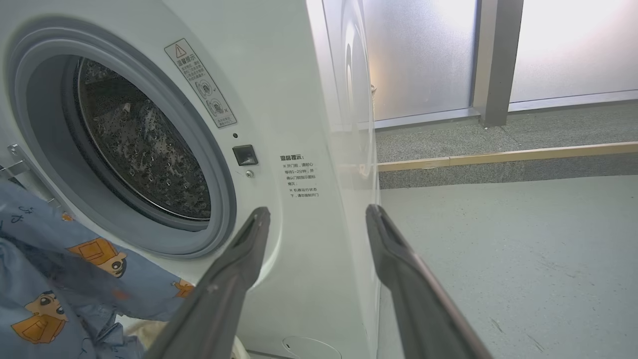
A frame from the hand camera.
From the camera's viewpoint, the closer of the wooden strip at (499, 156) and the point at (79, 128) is the point at (79, 128).
